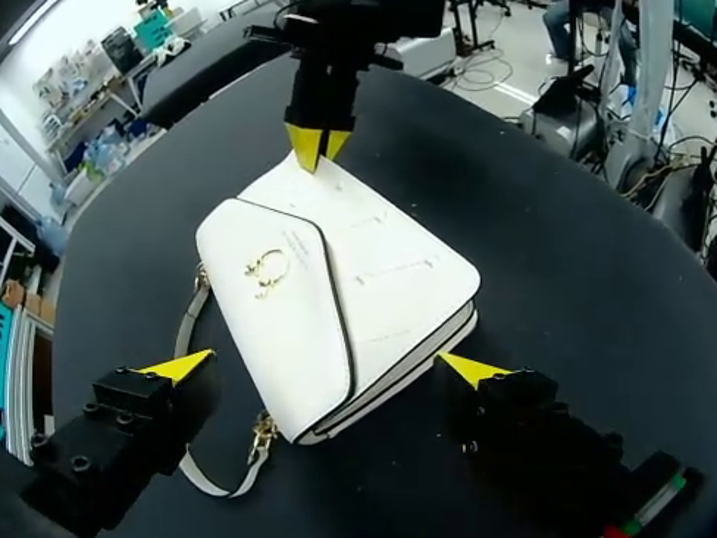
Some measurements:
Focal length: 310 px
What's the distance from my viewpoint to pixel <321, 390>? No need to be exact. 15 cm
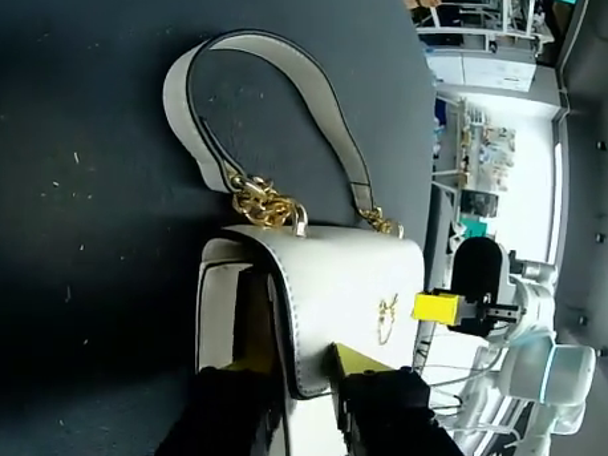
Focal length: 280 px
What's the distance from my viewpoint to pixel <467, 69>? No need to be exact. 309 cm
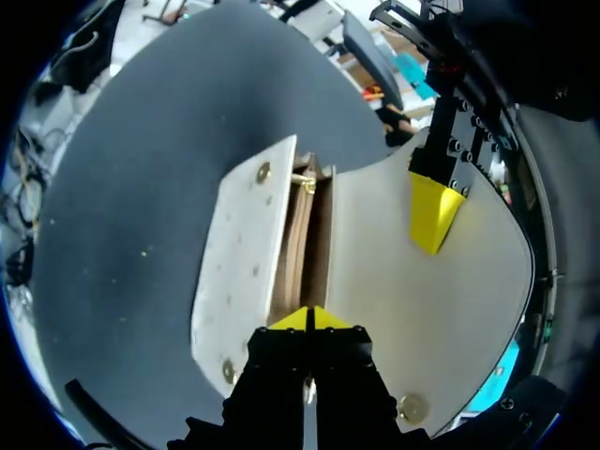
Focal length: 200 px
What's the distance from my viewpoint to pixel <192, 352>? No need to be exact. 17 cm
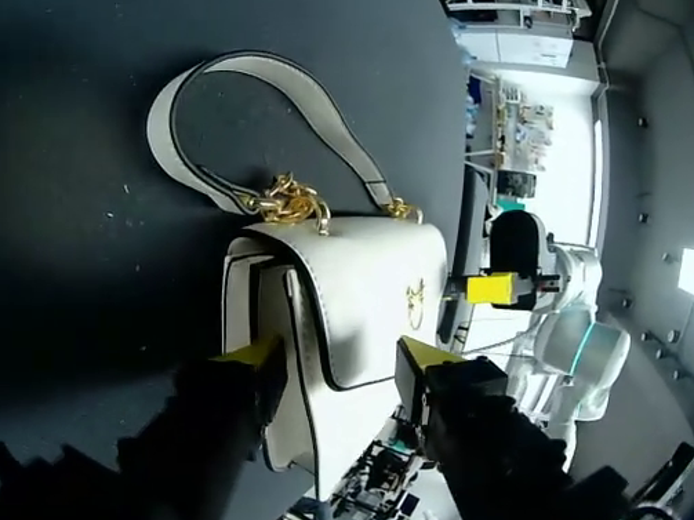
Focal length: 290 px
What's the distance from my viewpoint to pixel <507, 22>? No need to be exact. 232 cm
